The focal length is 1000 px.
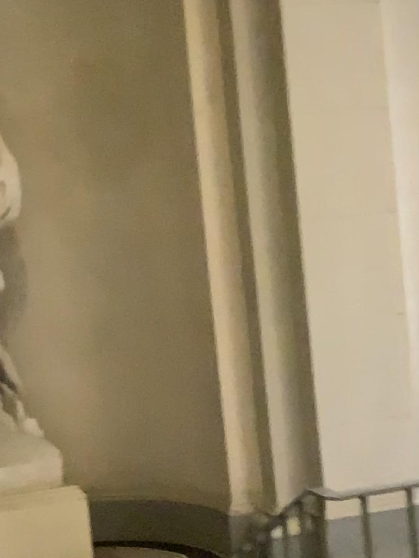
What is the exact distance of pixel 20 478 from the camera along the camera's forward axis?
4808mm

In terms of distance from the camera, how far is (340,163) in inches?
195

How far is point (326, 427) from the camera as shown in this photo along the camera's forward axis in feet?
16.3

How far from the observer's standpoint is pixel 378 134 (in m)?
5.06
